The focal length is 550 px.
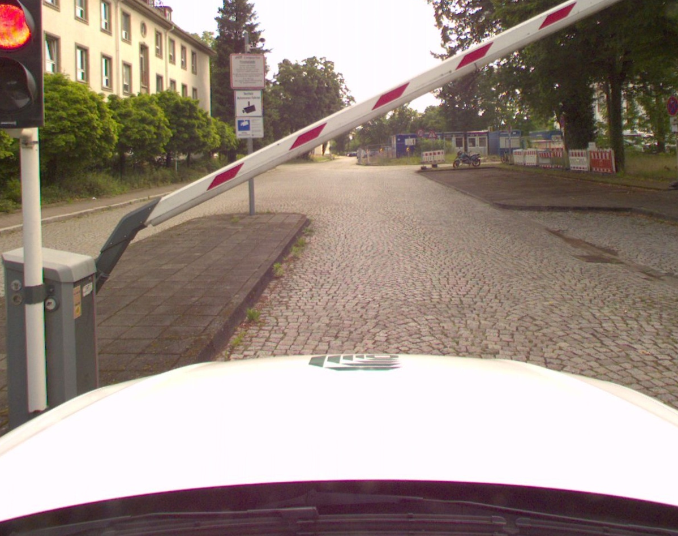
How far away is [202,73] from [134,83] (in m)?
16.2

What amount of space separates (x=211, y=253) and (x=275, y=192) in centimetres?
1340

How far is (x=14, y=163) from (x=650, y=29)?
21.1 m

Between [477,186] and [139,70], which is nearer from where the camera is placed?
[477,186]

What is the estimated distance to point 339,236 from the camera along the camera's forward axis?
10.1 meters

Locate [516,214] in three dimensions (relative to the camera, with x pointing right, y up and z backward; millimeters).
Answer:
(4529, 1358, -13911)

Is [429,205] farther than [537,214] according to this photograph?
Yes

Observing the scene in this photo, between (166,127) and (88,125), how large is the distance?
25.0ft

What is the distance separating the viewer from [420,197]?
18.6 m

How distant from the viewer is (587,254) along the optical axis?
28.5ft

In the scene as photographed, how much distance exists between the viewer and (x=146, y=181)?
2621 cm

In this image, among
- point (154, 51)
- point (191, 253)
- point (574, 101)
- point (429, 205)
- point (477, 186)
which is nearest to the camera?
point (191, 253)

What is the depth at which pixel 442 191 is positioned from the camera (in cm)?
2139

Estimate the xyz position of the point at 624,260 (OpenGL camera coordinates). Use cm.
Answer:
(427, 14, -832)

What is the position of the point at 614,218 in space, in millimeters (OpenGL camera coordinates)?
(6150, 1120, -12223)

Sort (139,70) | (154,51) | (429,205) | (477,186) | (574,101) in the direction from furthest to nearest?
(154,51) → (139,70) → (574,101) → (477,186) → (429,205)

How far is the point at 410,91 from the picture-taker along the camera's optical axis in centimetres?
289

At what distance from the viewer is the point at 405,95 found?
293 centimetres

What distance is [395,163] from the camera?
51.2 m

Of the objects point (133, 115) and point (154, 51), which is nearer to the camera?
point (133, 115)

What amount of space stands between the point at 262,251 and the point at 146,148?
19769mm

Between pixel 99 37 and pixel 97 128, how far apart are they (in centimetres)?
1558

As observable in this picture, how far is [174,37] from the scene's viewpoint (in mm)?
43217
